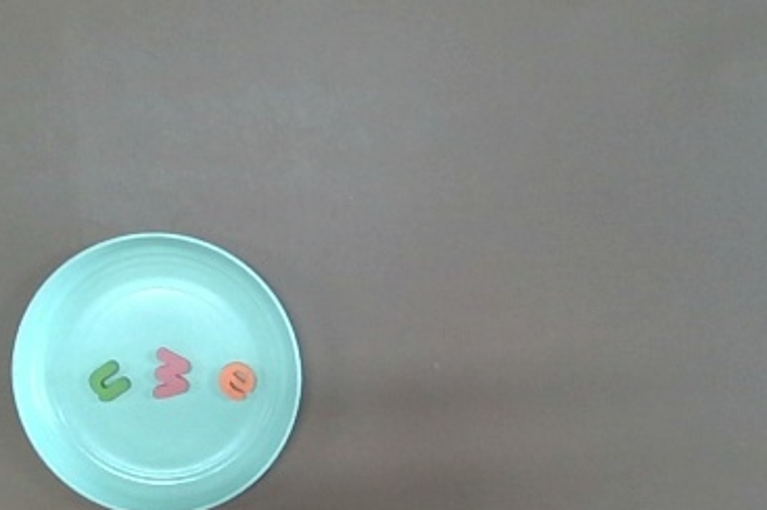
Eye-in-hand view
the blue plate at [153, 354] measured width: 198 millimeters
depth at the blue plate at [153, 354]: 574 millimeters
